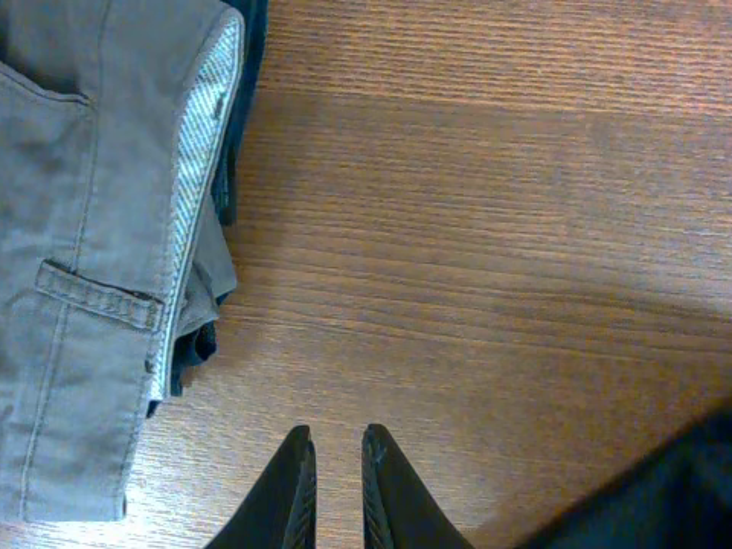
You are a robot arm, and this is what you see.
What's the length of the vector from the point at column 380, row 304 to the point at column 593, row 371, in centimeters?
10.1 cm
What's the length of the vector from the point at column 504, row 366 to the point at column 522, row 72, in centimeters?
12.7 cm
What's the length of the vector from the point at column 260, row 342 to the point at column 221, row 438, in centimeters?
5.4 cm
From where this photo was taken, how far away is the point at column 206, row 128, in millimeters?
179 mm
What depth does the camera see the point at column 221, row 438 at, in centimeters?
24.0 cm
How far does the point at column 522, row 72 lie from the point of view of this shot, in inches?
8.2 in
